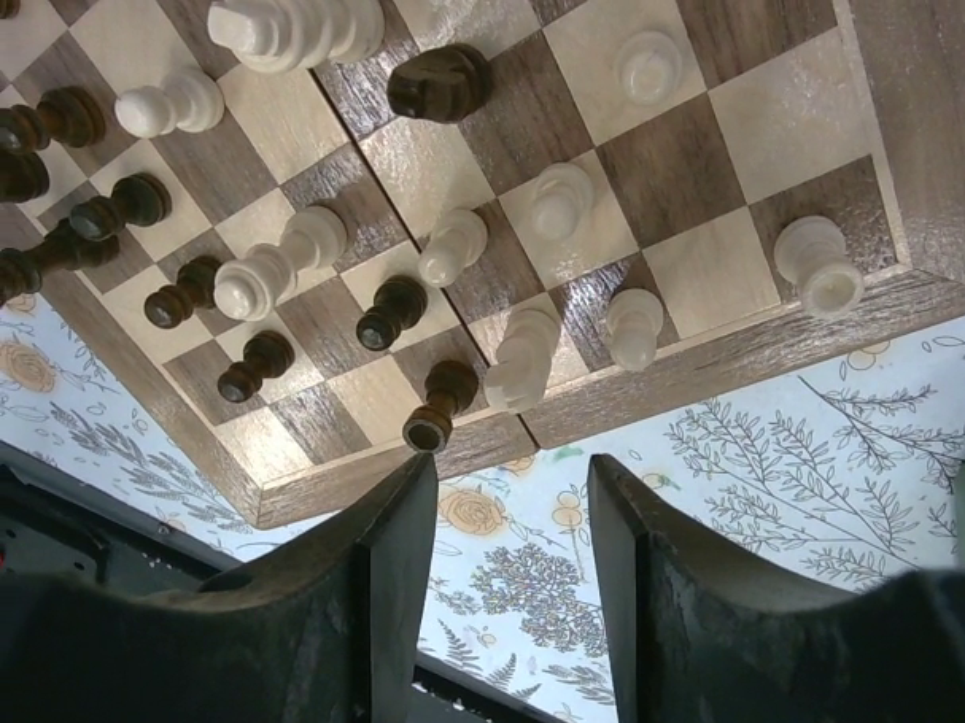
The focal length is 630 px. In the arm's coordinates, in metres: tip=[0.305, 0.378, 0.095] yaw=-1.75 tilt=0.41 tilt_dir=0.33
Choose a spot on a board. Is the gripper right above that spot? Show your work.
Board: pixel (843, 110)
Going straight down, the gripper lands at: (526, 418)
Gap right in the image ≈ 0.071 m
Gap up in the image ≈ 0.075 m
Image right, in the arm's axes = (cos(yaw), sin(yaw)) = (cos(-1.75), sin(-1.75)) = (-0.178, -0.984)
Image up, in the arm's axes = (-sin(yaw), cos(yaw)) = (0.984, -0.178)
Move = gap right × image right + gap up × image up = 0.071 × (-0.178, -0.984) + 0.075 × (0.984, -0.178) = (0.061, -0.083) m
Goal = tip + move = (0.305, 0.378) + (0.061, -0.083) = (0.366, 0.295) m
Length of the move = √(0.061² + (-0.083)²) = 0.103 m
Lined up (within 0.02 m)? 0.103 ≥ 0.02, so no
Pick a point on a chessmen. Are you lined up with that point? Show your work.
Chessmen: pixel (271, 356)
Going straight down, the gripper lands at: (526, 418)
Gap right in the image ≈ -0.091 m
Gap up in the image ≈ -0.002 m
Image right, in the arm's axes = (cos(yaw), sin(yaw)) = (cos(-1.75), sin(-1.75)) = (-0.178, -0.984)
Image up, in the arm's axes = (-sin(yaw), cos(yaw)) = (0.984, -0.178)
Move = gap right × image right + gap up × image up = -0.091 × (-0.178, -0.984) + (-0.002) × (0.984, -0.178) = (0.014, 0.090) m
Goal = tip + move = (0.305, 0.378) + (0.014, 0.090) = (0.319, 0.468) m
Length of the move = √(0.014² + 0.090²) = 0.091 m
Lined up (within 0.02 m)? 0.091 ≥ 0.02, so no
